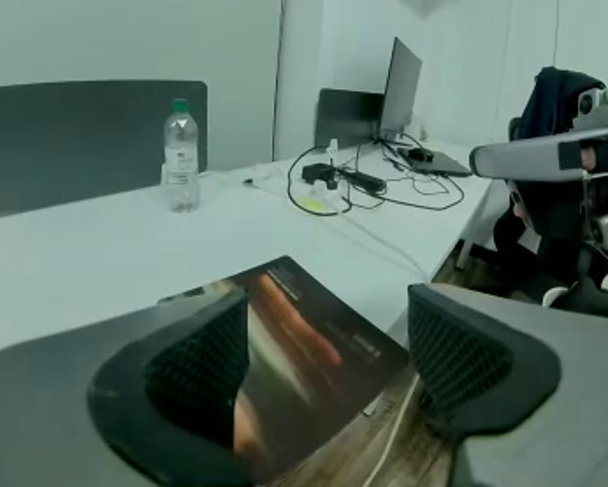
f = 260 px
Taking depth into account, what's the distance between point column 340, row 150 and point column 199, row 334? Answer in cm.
107.1 cm.
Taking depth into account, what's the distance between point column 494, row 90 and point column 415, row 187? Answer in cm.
116.6 cm.
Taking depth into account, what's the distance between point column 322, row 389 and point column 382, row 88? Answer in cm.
141.2 cm.
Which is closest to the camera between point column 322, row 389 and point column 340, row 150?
Point column 322, row 389.
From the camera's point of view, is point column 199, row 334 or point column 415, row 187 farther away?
Point column 415, row 187.
